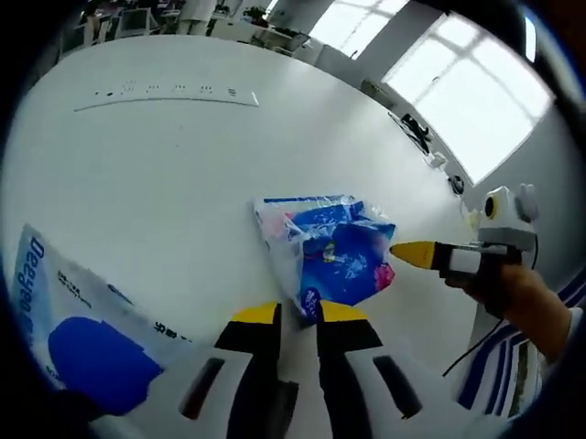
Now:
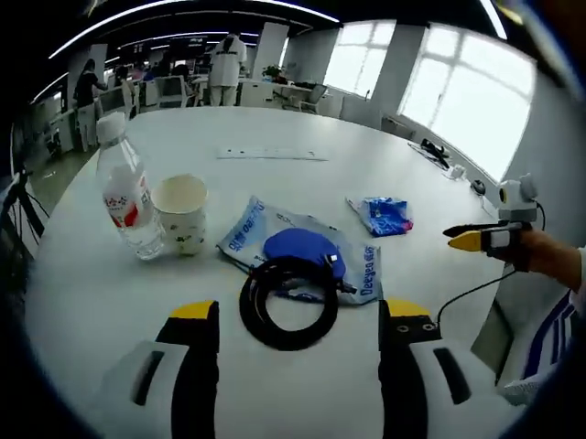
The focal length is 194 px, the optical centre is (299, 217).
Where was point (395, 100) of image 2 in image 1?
[383, 67]
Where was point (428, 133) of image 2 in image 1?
[411, 110]
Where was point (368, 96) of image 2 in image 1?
[354, 56]
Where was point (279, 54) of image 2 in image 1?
[271, 0]
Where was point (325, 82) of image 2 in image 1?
[311, 34]
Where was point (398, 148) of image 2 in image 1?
[378, 114]
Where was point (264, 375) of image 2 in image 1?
out of view
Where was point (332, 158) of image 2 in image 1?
[267, 104]
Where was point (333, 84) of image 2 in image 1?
[319, 38]
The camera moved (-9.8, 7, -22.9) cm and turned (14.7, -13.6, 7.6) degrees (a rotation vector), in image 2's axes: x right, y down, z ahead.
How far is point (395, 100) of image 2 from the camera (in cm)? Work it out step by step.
In image 1: (383, 67)
Lens distortion: too large to triangulate
Estimated depth ≈ 232.2 cm
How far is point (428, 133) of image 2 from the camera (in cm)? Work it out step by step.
In image 1: (411, 110)
Lens distortion: too large to triangulate
Estimated depth ≈ 195.4 cm
